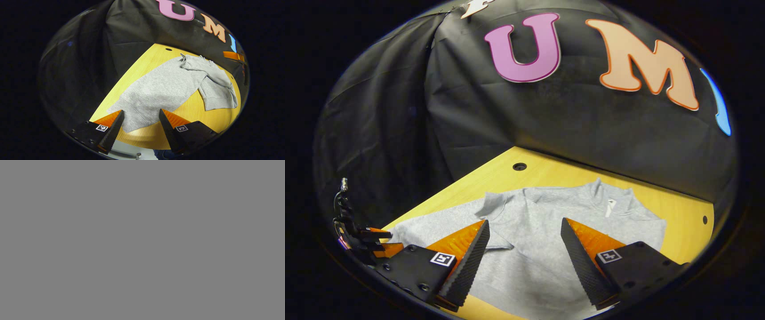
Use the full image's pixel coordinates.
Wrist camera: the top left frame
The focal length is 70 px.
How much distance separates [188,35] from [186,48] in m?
0.15

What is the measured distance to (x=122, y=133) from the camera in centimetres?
10.7

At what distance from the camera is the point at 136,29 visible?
0.43m

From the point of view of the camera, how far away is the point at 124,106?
0.507ft

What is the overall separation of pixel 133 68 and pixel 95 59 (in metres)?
0.33

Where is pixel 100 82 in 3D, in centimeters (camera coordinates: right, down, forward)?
(-33.8, 0.6, 49.8)

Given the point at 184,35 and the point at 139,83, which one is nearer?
the point at 139,83

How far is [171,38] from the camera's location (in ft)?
1.50

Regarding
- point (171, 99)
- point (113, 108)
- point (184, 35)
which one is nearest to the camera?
point (113, 108)

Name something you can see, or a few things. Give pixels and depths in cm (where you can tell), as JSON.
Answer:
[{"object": "yellow wooden table", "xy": [200, 115]}, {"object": "grey sweatshirt", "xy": [164, 86], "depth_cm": 20.7}]

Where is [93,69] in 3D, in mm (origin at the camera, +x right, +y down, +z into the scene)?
(-334, -95, 395)

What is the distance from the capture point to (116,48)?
0.52 m

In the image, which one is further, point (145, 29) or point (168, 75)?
point (145, 29)

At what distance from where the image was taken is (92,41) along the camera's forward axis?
0.958ft

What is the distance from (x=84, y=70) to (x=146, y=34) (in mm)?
558

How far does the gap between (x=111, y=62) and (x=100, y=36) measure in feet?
0.98

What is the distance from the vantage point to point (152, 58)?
0.34m

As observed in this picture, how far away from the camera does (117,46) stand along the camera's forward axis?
19.73 inches
